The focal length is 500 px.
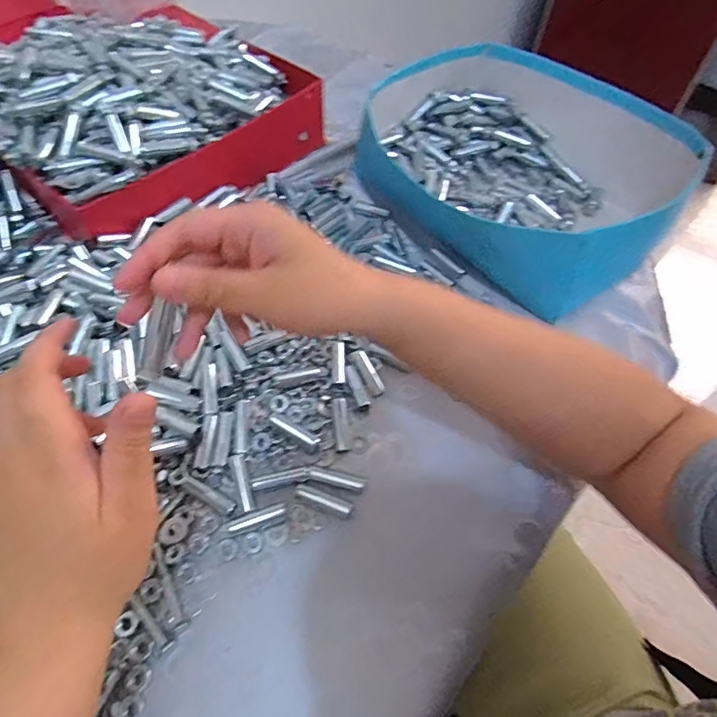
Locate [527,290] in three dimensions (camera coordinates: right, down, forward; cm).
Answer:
(14.4, -6.1, 43.5)

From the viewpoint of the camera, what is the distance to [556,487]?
372mm

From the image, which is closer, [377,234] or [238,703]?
[238,703]

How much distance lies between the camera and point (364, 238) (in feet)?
1.598

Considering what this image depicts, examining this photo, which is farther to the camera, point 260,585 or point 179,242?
point 260,585

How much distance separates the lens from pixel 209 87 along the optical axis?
1.534 feet

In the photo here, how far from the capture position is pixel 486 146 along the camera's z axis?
559mm

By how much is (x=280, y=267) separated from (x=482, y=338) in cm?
11.8

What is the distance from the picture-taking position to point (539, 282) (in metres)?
0.424

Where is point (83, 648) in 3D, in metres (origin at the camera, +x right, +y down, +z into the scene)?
(-0.110, 0.115, 0.198)

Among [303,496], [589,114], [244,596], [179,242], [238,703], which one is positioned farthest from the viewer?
[589,114]

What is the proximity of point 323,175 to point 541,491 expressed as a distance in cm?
37.9

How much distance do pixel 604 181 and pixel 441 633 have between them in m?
0.471

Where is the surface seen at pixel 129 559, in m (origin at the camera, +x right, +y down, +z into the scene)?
(-0.096, 0.083, 0.206)

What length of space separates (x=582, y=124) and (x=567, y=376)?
1.218ft

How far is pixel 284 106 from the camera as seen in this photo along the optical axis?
0.511 m

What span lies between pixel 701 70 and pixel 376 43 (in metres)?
1.202

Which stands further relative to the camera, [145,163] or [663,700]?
[663,700]

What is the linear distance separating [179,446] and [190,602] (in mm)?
99

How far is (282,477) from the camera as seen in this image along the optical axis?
1.157 ft

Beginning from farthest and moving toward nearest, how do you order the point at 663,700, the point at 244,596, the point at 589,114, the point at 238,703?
the point at 589,114 → the point at 663,700 → the point at 244,596 → the point at 238,703

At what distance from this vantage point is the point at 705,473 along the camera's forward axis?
0.268m

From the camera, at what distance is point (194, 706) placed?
0.928ft
